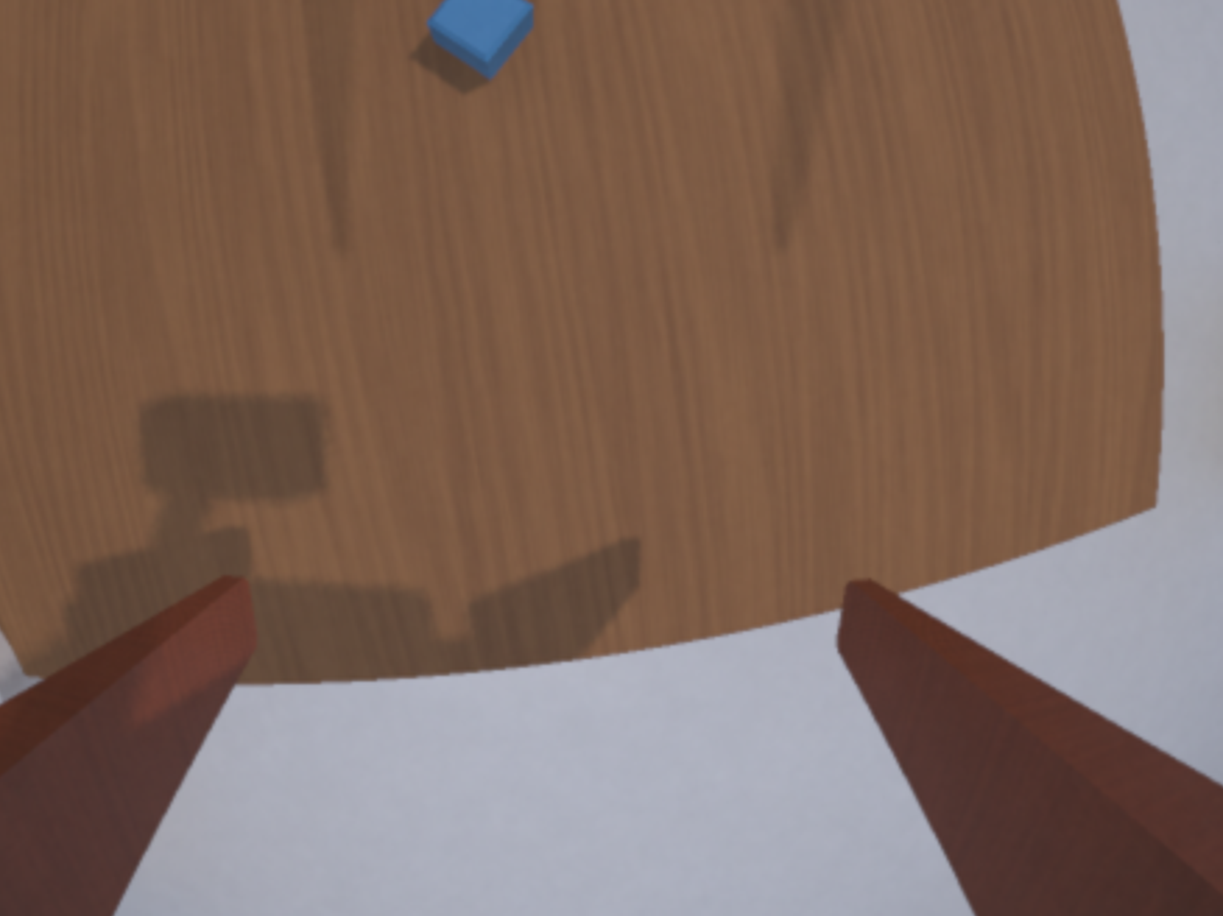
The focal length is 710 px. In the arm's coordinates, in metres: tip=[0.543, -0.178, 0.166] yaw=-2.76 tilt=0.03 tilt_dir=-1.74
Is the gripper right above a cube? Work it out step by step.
Cube: pixel (481, 23)
Spot straight below the gripper: (543, 493)
Error right in the image: about -0.016 m
Error up in the image: about 0.124 m
Image right, in the arm's axes = (cos(yaw), sin(yaw)) = (cos(-2.76), sin(-2.76)) = (-0.928, -0.372)
Image up, in the arm's axes = (-sin(yaw), cos(yaw)) = (0.372, -0.928)
Move = error right * image right + error up * image up = -0.016 * (-0.928, -0.372) + 0.124 * (0.372, -0.928) = (0.061, -0.109) m
New position = tip + move = (0.543, -0.178) + (0.061, -0.109) = (0.604, -0.287) m
Distance to move = sqrt(0.061^2 + (-0.109)^2) = 0.125 m
Lined up (within 0.02 m)? 0.125 >= 0.02, so no
